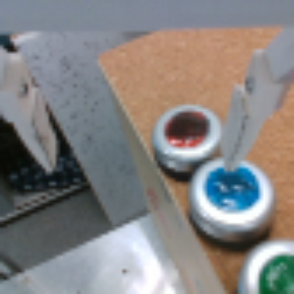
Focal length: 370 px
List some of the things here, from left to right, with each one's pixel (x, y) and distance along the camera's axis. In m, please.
1. blue silver round button: [183, 138]; 0.331 m
2. blue silver round button: [239, 204]; 0.281 m
3. green silver round button: [267, 267]; 0.251 m

